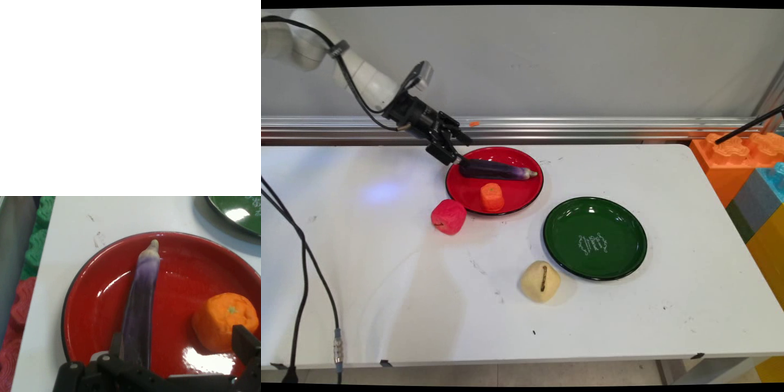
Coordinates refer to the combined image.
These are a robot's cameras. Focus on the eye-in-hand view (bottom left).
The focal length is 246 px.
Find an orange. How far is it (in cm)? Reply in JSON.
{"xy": [225, 320], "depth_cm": 25.8}
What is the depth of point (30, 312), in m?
0.307
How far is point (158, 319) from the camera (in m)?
0.306
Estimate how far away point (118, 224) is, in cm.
39.0
